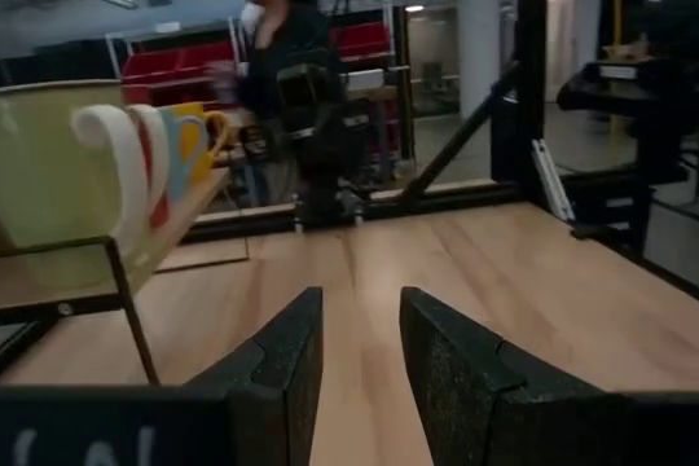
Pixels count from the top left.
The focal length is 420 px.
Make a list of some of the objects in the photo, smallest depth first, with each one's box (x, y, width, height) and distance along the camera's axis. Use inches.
1. red mug: [127, 105, 43, 124], 12.3 in
2. blue mug: [158, 106, 50, 97], 18.5 in
3. yellow mug: [170, 102, 60, 81], 19.1 in

